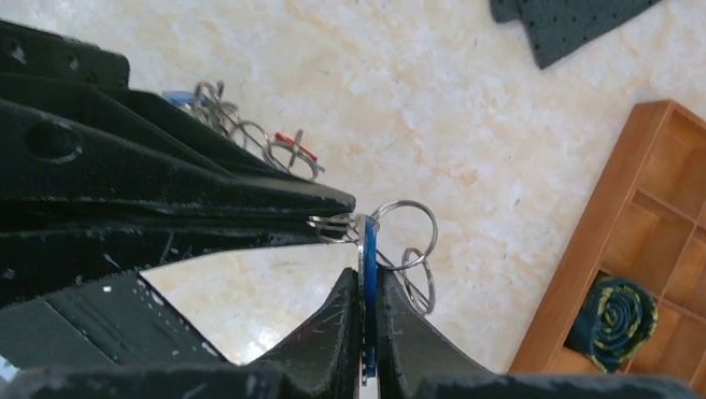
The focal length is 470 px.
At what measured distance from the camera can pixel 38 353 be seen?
387 mm

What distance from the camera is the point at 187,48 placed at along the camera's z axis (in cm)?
39.0

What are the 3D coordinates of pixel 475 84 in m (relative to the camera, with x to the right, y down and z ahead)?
(0.115, -0.108, 0.433)

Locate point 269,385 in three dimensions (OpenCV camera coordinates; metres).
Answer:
(-0.006, 0.013, 0.033)

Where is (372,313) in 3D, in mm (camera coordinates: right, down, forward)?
(5, 26, 107)

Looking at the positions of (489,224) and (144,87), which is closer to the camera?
(144,87)

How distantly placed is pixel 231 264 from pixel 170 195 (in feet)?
1.016

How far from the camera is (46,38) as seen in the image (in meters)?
0.124

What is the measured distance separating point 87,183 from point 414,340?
76 mm

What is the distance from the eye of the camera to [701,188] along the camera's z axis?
44.5 cm

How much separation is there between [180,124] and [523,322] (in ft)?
1.378

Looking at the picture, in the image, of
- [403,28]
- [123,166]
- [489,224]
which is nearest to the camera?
[123,166]

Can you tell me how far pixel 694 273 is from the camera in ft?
1.609

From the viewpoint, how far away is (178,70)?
0.390m

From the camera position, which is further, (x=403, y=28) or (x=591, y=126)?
(x=591, y=126)

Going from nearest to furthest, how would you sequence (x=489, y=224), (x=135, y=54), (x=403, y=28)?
(x=135, y=54) < (x=403, y=28) < (x=489, y=224)

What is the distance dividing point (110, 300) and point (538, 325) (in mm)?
396

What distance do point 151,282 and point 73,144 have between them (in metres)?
0.334

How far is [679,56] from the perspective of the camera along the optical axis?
0.467 meters

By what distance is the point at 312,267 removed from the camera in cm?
42.5

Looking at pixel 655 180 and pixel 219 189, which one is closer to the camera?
pixel 219 189

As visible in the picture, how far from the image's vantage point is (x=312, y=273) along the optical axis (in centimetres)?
42.6

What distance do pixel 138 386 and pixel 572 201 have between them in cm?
49.2
